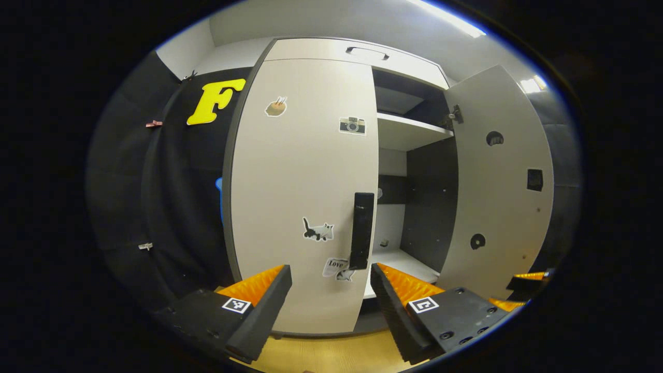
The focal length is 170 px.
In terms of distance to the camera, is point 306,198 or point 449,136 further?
point 449,136

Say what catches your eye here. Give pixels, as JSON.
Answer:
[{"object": "pale grey double-door shoe cabinet", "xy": [358, 52]}]

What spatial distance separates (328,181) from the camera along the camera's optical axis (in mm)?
268

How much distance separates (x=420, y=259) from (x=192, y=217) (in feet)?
3.165

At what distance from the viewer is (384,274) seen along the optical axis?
114mm

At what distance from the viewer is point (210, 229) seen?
0.591 meters

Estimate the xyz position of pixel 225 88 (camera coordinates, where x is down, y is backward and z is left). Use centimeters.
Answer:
(-58.2, -56.5, 53.7)

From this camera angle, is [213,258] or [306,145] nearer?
[306,145]

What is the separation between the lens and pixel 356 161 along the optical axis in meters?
0.273

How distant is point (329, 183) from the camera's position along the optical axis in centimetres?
26.8

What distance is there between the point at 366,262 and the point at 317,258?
0.283 ft

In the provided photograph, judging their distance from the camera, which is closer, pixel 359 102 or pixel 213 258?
pixel 359 102

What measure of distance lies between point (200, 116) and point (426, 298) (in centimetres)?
95.4

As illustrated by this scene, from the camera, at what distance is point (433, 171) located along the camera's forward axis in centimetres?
43.1

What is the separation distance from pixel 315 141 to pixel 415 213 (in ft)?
1.530

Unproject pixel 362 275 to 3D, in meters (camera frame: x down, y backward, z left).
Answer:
(0.195, -0.284, -0.065)

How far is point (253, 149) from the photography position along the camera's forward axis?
25.1cm

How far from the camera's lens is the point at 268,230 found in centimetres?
25.9
